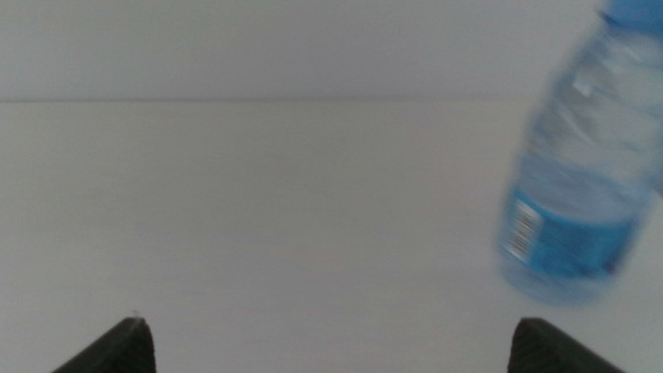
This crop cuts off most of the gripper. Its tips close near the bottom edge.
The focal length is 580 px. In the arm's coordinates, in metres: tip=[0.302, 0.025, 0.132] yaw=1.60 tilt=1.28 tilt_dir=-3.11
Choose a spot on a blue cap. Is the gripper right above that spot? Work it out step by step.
Blue cap: pixel (648, 5)
Spot straight below the gripper: below the image
Offset right in the image ≈ 0.128 m
Offset up in the image ≈ 0.149 m
Image right, in the arm's axes = (cos(yaw), sin(yaw)) = (cos(1.60), sin(1.60)) = (-0.029, 1.000)
Image up, in the arm's axes = (-sin(yaw), cos(yaw)) = (-1.000, -0.029)
Move = offset right × image right + offset up × image up = 0.128 × (-0.029, 1.000) + 0.149 × (-1.000, -0.029) = (-0.153, 0.124) m
Target = tip + move = (0.302, 0.025) + (-0.153, 0.124) = (0.149, 0.149) m
Length of the move = √((-0.153)² + 0.124²) = 0.197 m
Lined up (within 0.02 m)? 0.197 ≥ 0.02, so no
